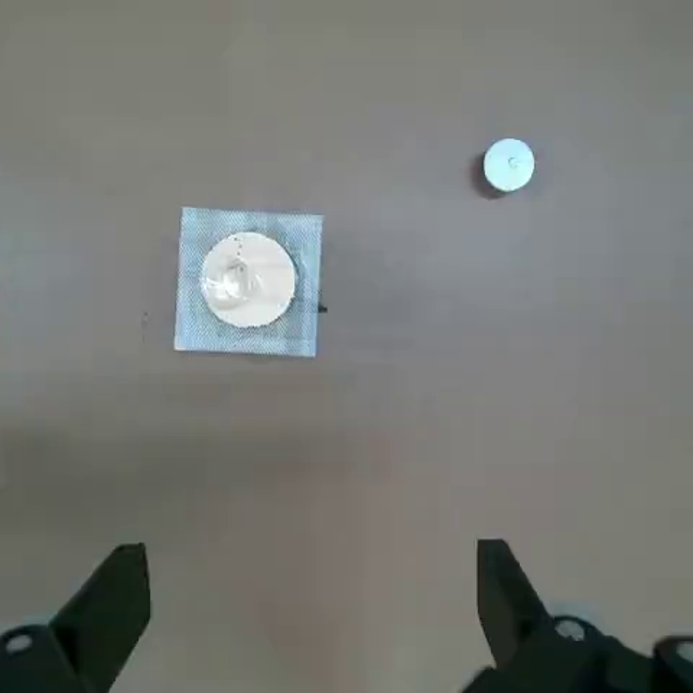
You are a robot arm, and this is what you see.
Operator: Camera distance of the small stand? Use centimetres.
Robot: 49.3
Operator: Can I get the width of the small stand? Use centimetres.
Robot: 8.3
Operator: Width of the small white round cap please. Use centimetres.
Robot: 5.3
